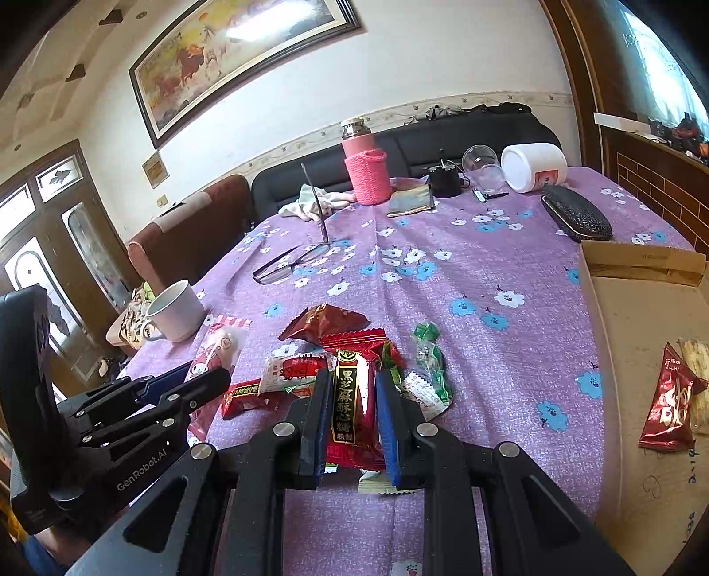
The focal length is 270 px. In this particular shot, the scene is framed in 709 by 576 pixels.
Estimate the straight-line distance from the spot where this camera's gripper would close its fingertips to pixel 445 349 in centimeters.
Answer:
9.9

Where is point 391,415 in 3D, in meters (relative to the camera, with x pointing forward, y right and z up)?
(0.086, 0.014, -0.037)

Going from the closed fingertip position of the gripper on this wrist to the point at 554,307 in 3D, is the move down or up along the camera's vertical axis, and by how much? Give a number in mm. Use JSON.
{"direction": "up", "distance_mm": 35}

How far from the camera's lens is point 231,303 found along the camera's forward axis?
15.02 inches

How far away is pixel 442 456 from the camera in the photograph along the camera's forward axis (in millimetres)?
65

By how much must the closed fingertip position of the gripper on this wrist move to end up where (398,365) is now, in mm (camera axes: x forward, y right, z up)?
(70, 34, -8)

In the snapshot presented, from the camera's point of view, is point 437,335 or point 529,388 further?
point 437,335

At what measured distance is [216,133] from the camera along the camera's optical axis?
1.535 m

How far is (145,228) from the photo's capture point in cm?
108.3

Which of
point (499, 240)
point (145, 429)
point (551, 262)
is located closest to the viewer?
point (145, 429)

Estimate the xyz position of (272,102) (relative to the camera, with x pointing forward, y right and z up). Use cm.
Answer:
(135.9, -51.2, 133.0)

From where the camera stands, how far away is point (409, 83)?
1.155 meters

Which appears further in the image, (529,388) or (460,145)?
(460,145)

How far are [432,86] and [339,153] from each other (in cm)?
71.0

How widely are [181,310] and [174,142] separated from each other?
2218 millimetres

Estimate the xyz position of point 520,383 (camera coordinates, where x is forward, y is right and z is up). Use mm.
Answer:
(154, 115, -53)

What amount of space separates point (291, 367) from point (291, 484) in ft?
0.484

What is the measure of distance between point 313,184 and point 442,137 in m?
0.771

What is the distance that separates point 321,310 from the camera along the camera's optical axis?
24.8 cm

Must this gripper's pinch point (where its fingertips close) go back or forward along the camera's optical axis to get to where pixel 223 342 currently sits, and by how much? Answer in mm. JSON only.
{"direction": "forward", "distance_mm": 48}

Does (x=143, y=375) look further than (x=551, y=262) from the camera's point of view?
Yes

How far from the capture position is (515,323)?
19.4 cm

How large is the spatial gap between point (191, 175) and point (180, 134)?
1.285ft

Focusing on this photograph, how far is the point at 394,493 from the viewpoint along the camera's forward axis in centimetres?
13.1

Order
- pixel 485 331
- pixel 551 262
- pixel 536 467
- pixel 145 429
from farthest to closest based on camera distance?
1. pixel 551 262
2. pixel 485 331
3. pixel 145 429
4. pixel 536 467

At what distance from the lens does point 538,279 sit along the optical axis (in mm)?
219

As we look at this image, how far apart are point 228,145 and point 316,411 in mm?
2124
